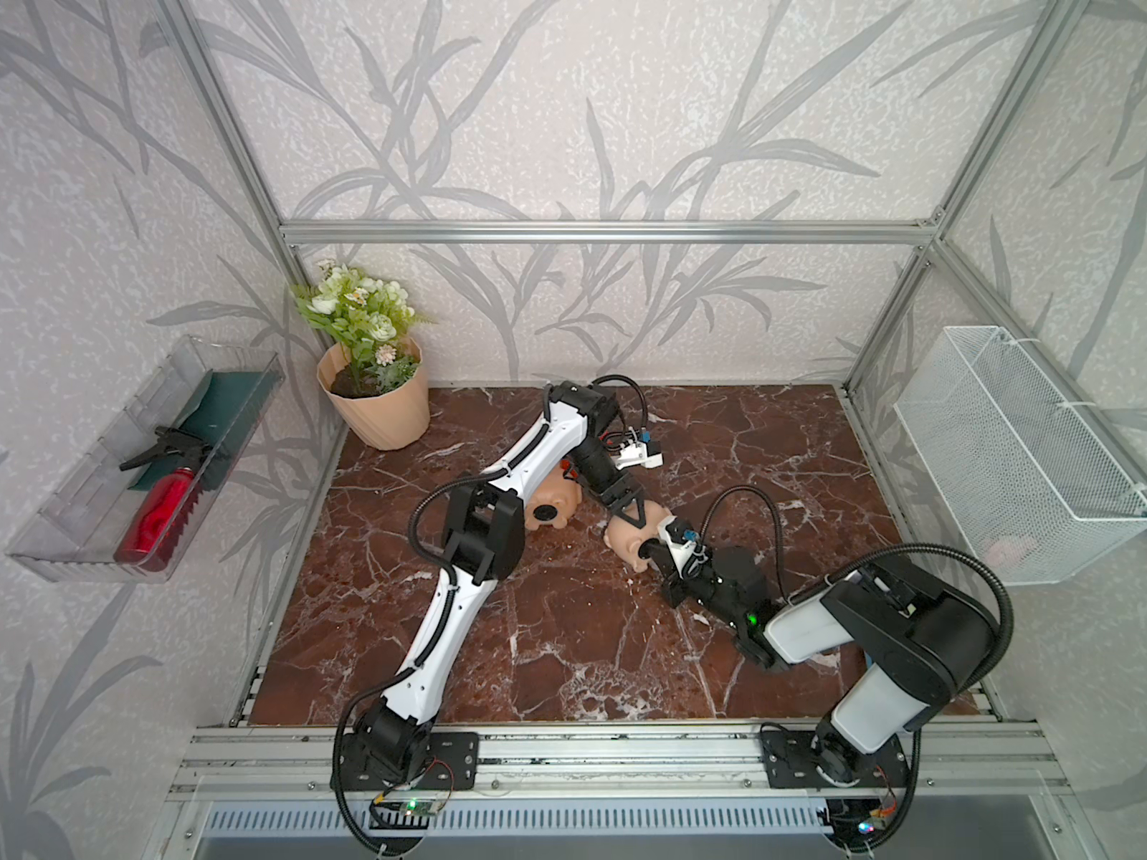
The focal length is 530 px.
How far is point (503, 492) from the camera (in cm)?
65.0
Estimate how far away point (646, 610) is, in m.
0.894
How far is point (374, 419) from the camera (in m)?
1.002
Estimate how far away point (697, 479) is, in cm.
106.7
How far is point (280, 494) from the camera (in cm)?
100.8
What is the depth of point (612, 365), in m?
1.231
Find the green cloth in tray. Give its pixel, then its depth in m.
(216, 428), 0.725 m
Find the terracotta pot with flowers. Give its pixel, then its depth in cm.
(376, 380), 100.1 cm
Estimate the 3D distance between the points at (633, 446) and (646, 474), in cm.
19.3
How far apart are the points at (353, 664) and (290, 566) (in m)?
0.270
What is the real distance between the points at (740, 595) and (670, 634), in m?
0.205
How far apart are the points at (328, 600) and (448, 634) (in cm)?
37.1
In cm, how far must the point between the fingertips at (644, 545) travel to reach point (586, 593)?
13.5
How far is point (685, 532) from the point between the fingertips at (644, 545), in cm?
14.1
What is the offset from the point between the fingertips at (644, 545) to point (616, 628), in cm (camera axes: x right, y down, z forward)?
-5.0, 13.5, -2.1
